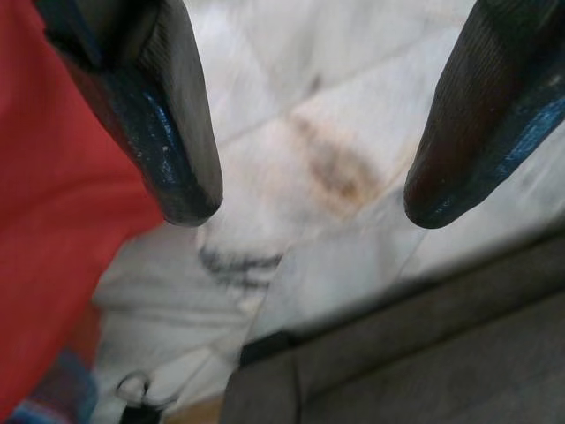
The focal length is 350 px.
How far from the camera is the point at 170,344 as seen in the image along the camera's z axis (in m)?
0.87

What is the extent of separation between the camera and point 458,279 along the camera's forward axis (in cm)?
76.5

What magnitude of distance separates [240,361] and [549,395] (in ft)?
2.00

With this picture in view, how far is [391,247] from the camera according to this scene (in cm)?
79.0

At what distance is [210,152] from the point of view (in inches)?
3.36

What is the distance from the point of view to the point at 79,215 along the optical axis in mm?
400

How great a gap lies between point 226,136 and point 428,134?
0.56 m

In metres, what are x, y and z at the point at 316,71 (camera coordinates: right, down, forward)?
(0.052, -0.240, 0.574)

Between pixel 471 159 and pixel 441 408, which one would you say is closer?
pixel 471 159

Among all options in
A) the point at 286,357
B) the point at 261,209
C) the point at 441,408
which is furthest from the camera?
the point at 286,357

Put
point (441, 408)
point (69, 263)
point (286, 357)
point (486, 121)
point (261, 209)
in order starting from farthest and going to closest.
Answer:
point (286, 357) > point (261, 209) > point (441, 408) > point (69, 263) > point (486, 121)

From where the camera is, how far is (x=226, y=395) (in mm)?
779

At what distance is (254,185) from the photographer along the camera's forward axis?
66.7cm

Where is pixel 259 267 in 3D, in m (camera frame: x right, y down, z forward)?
(-0.058, 0.113, 0.773)

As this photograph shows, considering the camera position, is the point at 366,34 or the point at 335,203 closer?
the point at 366,34

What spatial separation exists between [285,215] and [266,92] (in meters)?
0.25

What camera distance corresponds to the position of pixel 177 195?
0.07m

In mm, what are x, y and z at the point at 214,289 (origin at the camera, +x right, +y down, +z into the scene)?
(-160, 167, 793)

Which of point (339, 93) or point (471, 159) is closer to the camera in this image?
point (471, 159)

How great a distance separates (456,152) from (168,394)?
1095 mm

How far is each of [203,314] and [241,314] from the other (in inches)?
3.54

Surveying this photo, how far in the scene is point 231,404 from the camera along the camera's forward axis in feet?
2.49

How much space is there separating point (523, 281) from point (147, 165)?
0.86 meters
